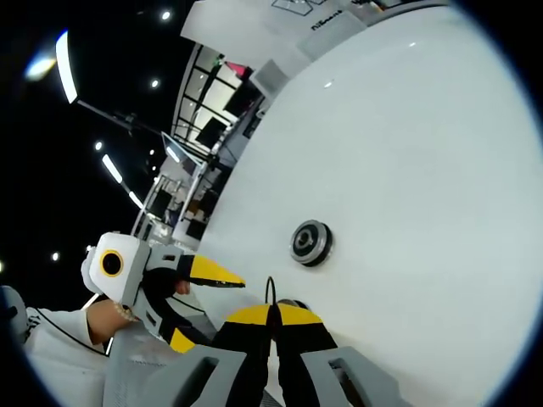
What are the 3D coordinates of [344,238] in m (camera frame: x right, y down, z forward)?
(0.062, 0.019, 0.149)

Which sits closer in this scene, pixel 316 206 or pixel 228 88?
pixel 316 206

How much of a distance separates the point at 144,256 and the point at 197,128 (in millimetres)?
4872

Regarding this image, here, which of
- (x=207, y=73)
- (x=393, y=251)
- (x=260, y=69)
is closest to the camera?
(x=393, y=251)

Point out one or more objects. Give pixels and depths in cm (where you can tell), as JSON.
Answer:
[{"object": "wheel", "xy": [310, 241], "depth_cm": 15.2}, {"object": "ring", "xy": [270, 287]}]

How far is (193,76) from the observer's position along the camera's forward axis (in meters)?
2.584

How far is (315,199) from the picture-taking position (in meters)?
0.206

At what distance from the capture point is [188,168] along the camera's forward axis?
80.6cm

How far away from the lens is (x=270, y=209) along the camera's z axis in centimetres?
28.5

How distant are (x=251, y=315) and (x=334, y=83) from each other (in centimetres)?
47.7

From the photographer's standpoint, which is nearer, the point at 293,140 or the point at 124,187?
the point at 293,140

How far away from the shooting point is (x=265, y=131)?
0.582 metres

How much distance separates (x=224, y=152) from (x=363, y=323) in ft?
7.660

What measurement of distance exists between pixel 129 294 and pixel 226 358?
0.158 meters

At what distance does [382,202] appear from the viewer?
0.131 meters

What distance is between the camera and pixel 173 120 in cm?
373.1

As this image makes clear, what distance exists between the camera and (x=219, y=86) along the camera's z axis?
2.822 m

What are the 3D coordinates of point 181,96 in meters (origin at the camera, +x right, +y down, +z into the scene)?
(-2.083, -2.755, 3.004)
